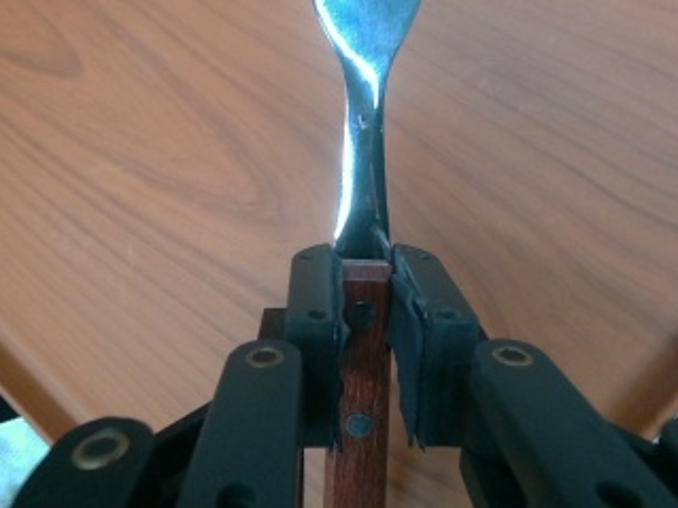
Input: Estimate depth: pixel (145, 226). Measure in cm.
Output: 17.2 centimetres
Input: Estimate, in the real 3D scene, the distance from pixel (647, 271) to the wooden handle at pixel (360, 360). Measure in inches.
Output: 3.6 inches
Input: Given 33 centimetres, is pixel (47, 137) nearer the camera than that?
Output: Yes
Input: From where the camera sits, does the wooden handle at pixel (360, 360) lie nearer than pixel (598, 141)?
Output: Yes
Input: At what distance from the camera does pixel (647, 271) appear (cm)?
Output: 13.1 centimetres
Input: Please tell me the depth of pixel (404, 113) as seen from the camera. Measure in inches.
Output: 5.9 inches
